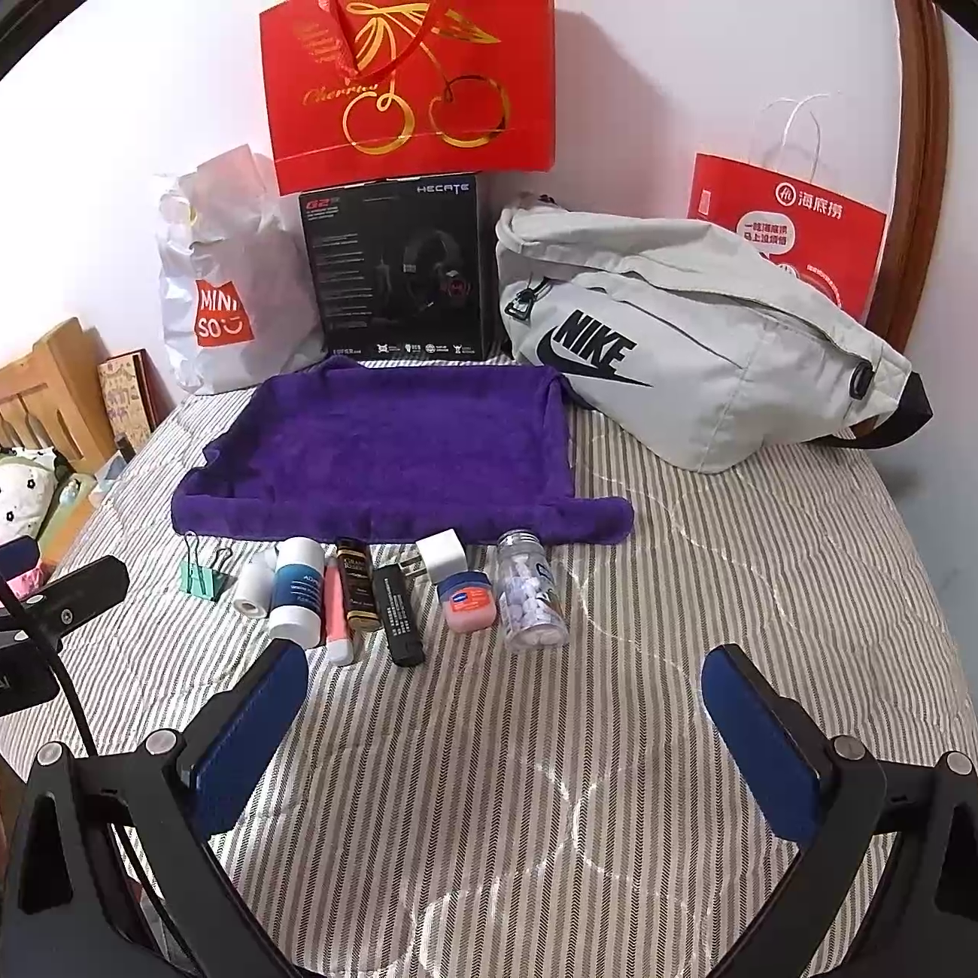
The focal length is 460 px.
Q: In the camera image, is the red paper bag at (789, 225) up or down from the pill bottle at (531, 591)?
A: up
Q: As the image shows it, is the blue-white bottle at (294, 591) left or right of the Vaseline jar?
A: left
Q: In comparison with the red paper bag at (789, 225), is the pink tube at (337, 616) positioned left or right in the photo?
A: left
Q: which direction does the black bar need to be dragged to reach the red paper bag at (789, 225), right or left?
A: right
Q: From the dark gold tube at (356, 583), in which camera directions and by how much does the pink tube at (337, 616) lie? Left/right, up/down, forward/back please. Use m.
A: 0.010 m to the left, 0.021 m down, 0.015 m back
